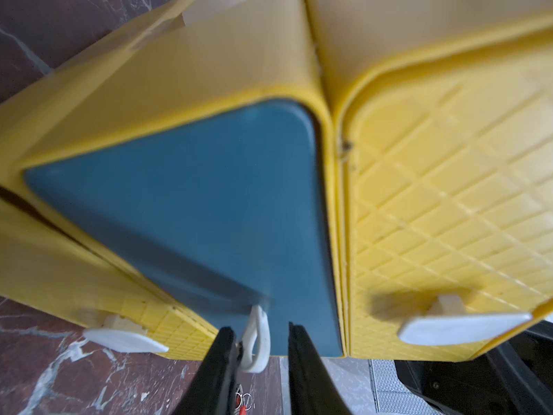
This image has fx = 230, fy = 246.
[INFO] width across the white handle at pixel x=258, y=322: 0.01 meters.
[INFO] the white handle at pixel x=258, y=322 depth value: 0.09 meters.
